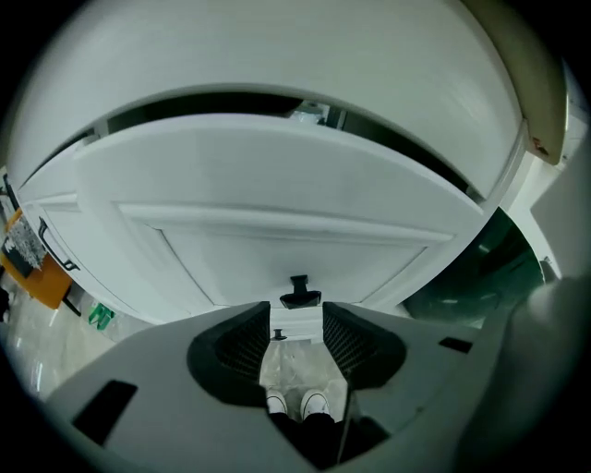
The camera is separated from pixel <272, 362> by 446mm.
